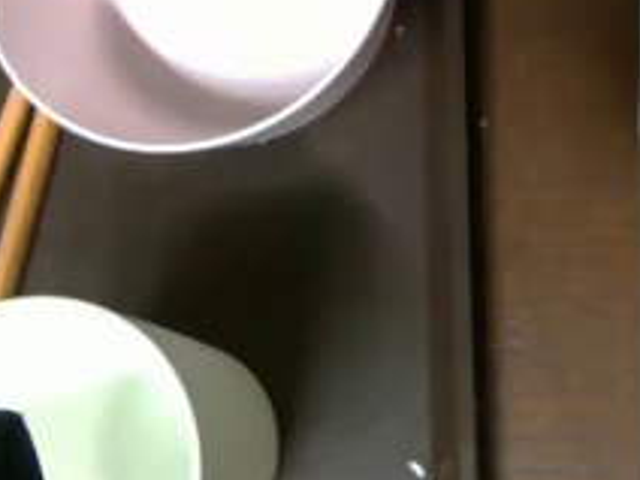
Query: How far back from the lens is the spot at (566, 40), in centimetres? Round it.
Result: 28 centimetres
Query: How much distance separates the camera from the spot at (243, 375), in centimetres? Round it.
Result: 28 centimetres
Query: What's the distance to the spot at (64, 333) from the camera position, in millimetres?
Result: 219 millimetres
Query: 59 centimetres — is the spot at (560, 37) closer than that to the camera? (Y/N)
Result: Y
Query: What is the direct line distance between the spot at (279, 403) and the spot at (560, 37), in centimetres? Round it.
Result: 13 centimetres
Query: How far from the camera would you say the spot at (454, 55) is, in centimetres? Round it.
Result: 29 centimetres
